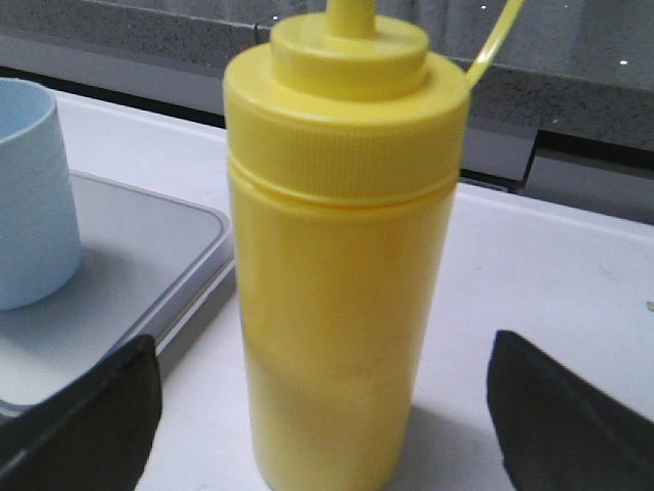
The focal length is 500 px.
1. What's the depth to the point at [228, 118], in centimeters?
Roughly 12.0 cm from the viewpoint.
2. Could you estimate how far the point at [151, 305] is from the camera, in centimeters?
The depth is 23.5 cm.
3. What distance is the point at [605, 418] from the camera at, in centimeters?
7.8 cm, roughly.
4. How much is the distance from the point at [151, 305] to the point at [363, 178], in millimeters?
roughly 160 mm
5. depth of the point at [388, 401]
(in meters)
Maybe 0.162 m.
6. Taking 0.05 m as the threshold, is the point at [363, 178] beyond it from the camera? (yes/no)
yes
